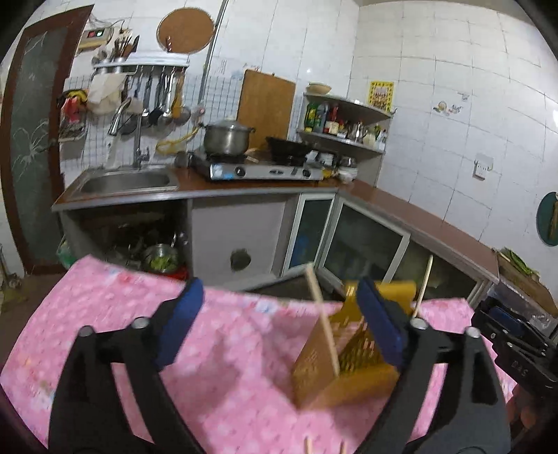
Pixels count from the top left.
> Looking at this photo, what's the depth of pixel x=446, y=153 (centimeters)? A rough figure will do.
Depth: 114 centimeters.
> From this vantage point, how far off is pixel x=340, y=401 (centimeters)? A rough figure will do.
Roughly 19 centimeters from the viewpoint.
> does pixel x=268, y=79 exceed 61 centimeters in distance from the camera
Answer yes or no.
Yes
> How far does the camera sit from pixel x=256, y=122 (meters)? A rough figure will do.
It's 1.40 meters away.
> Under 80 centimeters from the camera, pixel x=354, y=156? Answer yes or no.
No
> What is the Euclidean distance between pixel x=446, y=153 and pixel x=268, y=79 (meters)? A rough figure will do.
About 1.40 meters.
